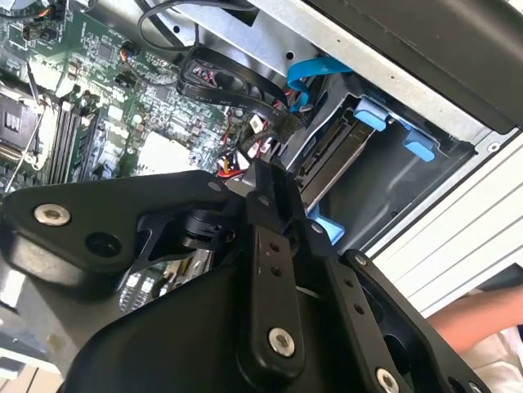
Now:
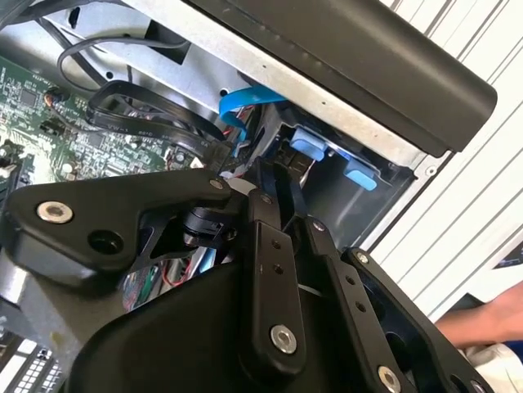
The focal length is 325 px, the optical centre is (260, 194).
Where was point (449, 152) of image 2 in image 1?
[517, 130]
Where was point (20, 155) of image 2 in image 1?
[97, 105]
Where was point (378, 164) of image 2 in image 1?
[439, 135]
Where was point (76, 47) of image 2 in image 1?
[155, 9]
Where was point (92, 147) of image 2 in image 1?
[159, 100]
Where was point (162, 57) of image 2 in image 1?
[233, 19]
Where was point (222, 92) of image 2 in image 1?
[289, 55]
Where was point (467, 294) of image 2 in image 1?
[514, 264]
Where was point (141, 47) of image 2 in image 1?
[214, 9]
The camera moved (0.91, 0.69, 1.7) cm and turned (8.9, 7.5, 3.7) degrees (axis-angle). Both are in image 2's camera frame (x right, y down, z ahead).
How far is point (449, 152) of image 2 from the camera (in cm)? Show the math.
Same point in image 1: (517, 130)
Lens distortion: small
Corrected for the turn = (517, 130) rotated by (-8.9, -7.5, -3.7) degrees = (447, 171)
Parallax in y = 171 − 152 = 19 px
Pixels from centre = 171 − 194 = -23 px
Depth = (focal length × move down − pixels from centre × move ahead) ÷ parallax = (325 × 0.69 − (-23) × 1.7) ÷ 19 = (224.25 − (-39.1)) ÷ 19 = 263.35 ÷ 19 = 13.9 cm
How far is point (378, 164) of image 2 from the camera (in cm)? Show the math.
Same point in image 1: (439, 135)
Lens distortion: small
Corrected for the turn = (439, 135) rotated by (-8.9, -7.5, -3.7) degrees = (382, 179)
Parallax in y = 179 − 164 = 15 px
Pixels from centre = 179 − 194 = -15 px
Depth = (focal length × move down − pixels from centre × move ahead) ÷ parallax = (325 × 0.69 − (-15) × 1.7) ÷ 15 = (224.25 − (-25.5)) ÷ 15 = 249.75 ÷ 15 = 16.6 cm
